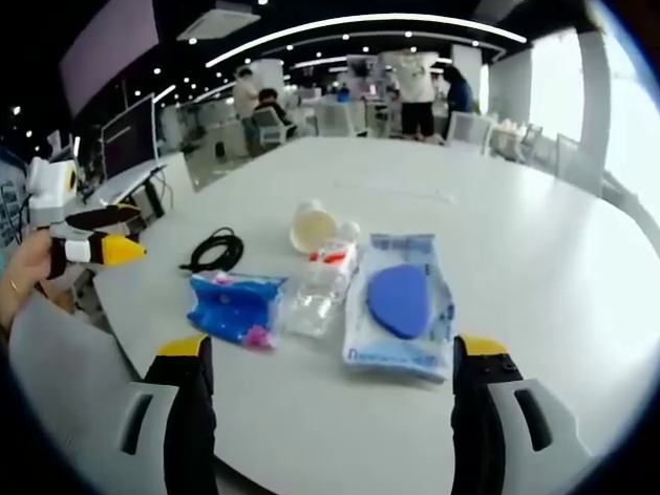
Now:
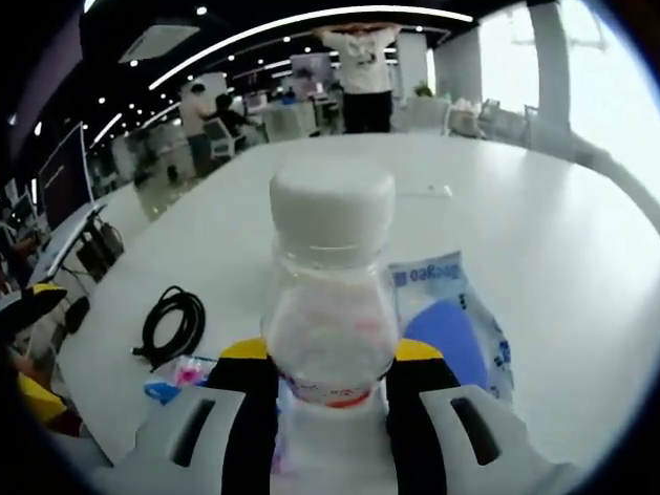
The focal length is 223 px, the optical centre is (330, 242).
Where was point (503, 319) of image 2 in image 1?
[458, 291]
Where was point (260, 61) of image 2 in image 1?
[318, 54]
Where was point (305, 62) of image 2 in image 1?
[361, 62]
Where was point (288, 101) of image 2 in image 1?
[341, 97]
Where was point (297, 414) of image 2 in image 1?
[289, 314]
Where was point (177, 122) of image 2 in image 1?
[230, 101]
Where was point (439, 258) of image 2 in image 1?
[415, 235]
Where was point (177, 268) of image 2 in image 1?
[226, 220]
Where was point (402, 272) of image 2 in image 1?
[386, 240]
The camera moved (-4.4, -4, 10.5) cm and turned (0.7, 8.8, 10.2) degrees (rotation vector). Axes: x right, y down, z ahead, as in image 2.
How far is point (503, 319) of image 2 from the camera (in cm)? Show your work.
In image 1: (458, 291)
Lens distortion: too large to triangulate
Estimated depth ≈ 17.3 cm
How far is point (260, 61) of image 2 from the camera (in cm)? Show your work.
In image 1: (318, 54)
Lens distortion: too large to triangulate
Estimated depth ≈ 360.8 cm
